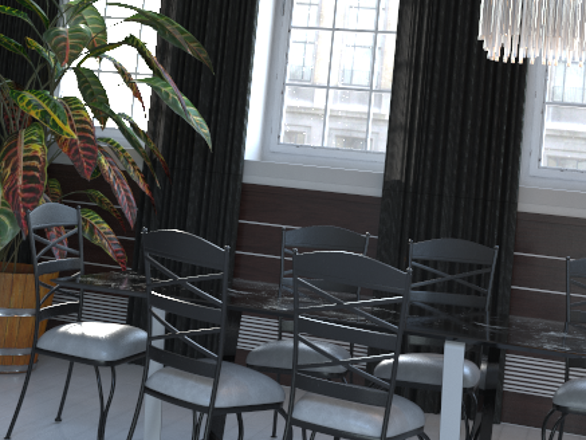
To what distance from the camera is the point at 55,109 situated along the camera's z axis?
18.9 ft

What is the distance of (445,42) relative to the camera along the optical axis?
6.29m

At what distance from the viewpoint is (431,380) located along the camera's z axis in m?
4.92

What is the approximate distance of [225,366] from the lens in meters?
4.36

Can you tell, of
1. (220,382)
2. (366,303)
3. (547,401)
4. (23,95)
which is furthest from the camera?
(547,401)

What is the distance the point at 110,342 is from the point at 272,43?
2761 mm

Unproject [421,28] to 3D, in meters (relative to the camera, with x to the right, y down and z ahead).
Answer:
(0.69, -1.02, 6.31)

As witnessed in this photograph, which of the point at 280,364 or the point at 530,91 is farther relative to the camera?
the point at 530,91

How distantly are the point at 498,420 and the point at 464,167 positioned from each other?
4.24 ft

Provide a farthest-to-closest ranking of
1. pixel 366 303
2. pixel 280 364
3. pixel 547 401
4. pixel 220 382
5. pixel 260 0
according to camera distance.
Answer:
pixel 260 0 → pixel 547 401 → pixel 280 364 → pixel 220 382 → pixel 366 303

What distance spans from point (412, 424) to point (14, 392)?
2.51m

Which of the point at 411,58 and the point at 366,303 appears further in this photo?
the point at 411,58

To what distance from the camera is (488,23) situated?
14.3 ft

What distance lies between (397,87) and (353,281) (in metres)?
2.71

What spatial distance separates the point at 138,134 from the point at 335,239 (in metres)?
1.72

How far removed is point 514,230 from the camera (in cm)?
617

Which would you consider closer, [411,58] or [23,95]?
[23,95]

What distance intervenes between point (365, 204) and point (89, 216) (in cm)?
148

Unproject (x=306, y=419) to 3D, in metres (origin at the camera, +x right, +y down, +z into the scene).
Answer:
(0.04, 0.64, 3.98)

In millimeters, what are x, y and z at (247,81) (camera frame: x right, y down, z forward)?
(-257, -780, 6657)

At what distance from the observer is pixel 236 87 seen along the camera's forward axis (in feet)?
21.9

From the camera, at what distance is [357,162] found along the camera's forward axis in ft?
22.6

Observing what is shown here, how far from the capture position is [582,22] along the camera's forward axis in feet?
13.7
